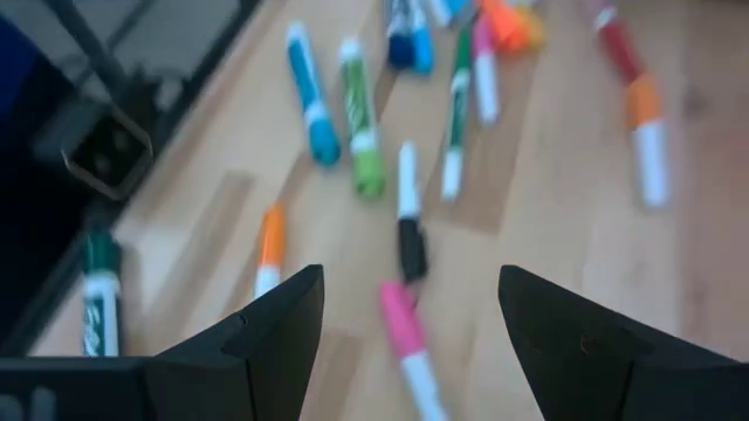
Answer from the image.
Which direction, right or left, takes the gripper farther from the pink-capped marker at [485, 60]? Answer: left
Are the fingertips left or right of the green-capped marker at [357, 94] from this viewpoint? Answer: right
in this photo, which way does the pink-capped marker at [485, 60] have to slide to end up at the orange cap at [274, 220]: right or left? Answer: left
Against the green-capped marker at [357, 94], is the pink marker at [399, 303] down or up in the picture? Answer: down
